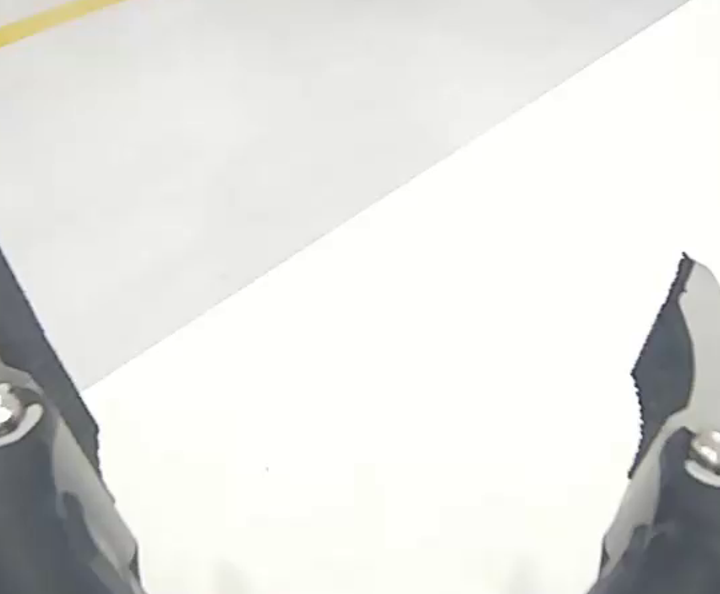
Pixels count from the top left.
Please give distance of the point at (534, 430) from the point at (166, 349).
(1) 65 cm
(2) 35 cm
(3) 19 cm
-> 3
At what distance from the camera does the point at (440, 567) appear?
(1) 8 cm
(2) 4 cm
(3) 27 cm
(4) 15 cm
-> 3
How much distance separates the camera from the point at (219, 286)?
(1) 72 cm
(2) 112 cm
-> 2
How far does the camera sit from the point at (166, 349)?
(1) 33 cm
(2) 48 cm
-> 1
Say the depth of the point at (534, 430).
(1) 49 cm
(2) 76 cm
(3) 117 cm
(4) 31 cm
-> 4
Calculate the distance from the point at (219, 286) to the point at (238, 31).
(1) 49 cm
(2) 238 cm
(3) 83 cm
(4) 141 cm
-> 3
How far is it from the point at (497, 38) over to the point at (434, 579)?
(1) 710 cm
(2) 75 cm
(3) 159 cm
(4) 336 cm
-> 3
